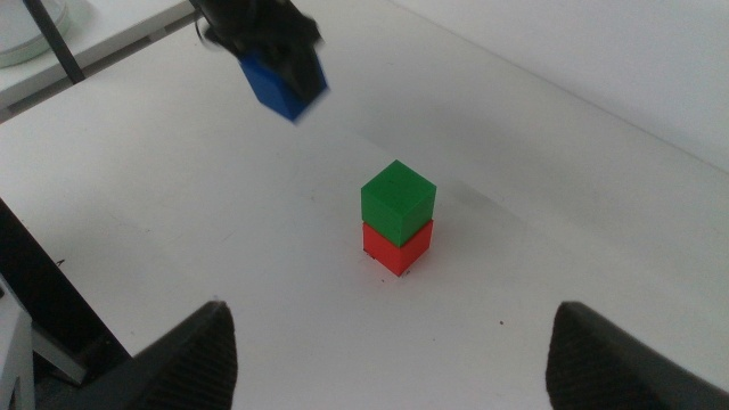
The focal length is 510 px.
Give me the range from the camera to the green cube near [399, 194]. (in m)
around 0.459 m

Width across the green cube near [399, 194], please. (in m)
around 0.065 m

